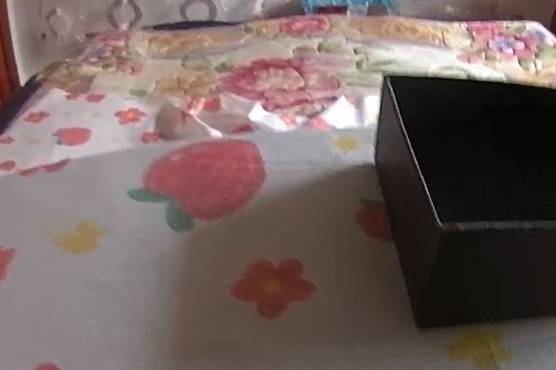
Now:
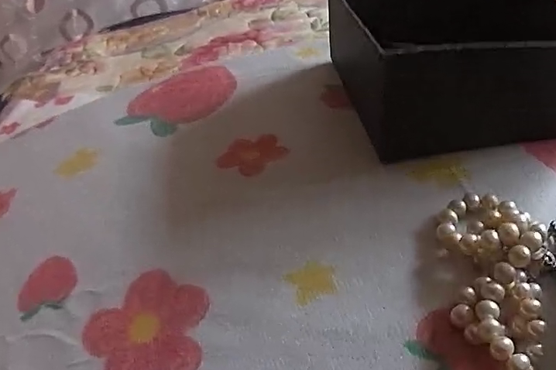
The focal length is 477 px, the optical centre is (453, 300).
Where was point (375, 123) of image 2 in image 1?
[416, 286]
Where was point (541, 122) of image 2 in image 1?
out of view
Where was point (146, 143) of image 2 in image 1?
[159, 236]
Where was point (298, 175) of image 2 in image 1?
[322, 328]
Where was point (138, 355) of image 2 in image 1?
out of view
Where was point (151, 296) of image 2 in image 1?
out of view
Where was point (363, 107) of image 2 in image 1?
[403, 252]
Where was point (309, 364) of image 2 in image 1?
out of view
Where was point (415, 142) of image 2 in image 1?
[456, 313]
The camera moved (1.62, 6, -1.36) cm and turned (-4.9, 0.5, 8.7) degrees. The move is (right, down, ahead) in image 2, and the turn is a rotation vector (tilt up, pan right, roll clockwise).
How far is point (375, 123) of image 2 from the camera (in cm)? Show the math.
In image 1: (416, 286)
Lens distortion: too large to triangulate
Estimated depth ~ 20.1 cm
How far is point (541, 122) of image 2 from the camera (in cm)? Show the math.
In image 1: out of view, so can't triangulate
Estimated depth ~ 22.4 cm
